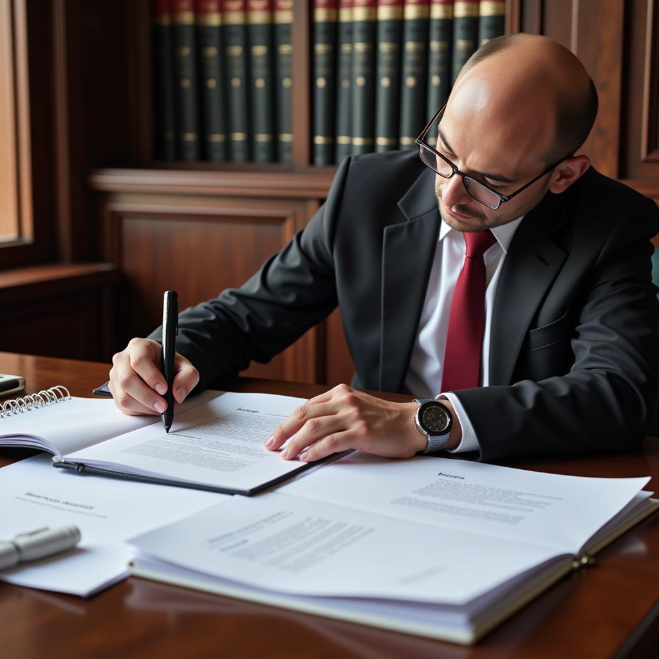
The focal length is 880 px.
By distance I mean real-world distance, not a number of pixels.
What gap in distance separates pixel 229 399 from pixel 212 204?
1643 millimetres

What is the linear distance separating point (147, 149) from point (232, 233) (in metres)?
0.50

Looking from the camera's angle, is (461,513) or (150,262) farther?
(150,262)

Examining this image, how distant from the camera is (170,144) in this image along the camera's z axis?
314 centimetres

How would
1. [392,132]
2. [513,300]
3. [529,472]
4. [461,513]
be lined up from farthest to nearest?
[392,132] → [513,300] → [529,472] → [461,513]

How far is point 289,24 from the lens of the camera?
9.37ft

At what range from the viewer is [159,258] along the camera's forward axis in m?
3.11

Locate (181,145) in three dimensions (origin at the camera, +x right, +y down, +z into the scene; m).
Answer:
(-0.53, -0.66, 3.13)

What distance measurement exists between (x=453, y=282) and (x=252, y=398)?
525 mm

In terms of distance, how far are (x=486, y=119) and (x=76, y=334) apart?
1946 millimetres

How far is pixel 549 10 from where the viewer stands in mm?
2488

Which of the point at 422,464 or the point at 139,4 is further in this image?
the point at 139,4

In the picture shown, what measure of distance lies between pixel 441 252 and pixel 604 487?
801 millimetres

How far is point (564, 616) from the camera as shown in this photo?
77 cm

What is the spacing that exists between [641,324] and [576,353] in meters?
0.12

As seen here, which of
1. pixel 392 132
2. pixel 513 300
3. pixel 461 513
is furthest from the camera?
pixel 392 132

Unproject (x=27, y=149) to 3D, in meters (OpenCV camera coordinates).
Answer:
(-1.01, -0.60, 2.92)

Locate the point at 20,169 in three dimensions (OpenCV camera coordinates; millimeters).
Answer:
(-1037, -538, 2945)

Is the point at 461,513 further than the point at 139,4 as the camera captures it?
No

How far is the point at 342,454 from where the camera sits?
1.17 m

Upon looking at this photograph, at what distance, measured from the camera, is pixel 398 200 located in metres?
1.83

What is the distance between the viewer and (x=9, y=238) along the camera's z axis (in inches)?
118

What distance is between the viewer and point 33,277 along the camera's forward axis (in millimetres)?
2783
